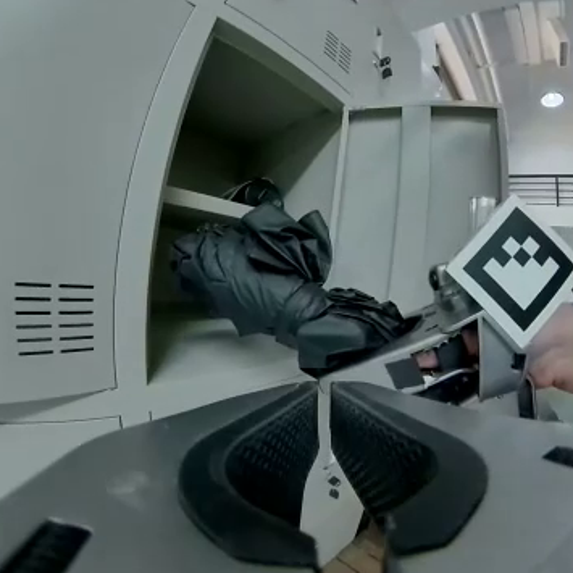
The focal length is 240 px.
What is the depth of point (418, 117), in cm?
32.6
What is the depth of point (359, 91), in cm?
39.5
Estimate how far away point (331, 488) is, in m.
0.40
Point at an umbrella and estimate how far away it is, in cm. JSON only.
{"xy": [273, 276], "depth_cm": 21.1}
